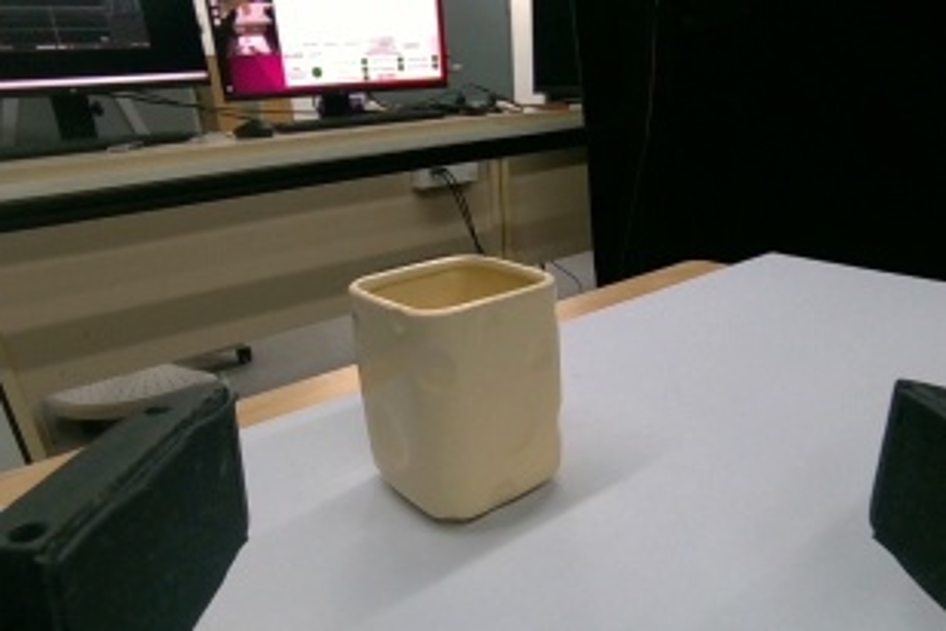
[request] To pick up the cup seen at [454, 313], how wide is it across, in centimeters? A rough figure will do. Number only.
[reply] 9
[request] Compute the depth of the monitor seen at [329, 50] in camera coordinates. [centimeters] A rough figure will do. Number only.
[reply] 174
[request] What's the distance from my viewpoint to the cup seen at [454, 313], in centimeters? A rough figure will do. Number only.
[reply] 27
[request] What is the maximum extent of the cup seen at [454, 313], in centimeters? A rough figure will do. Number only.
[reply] 14
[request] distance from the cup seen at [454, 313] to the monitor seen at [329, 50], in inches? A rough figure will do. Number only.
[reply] 68
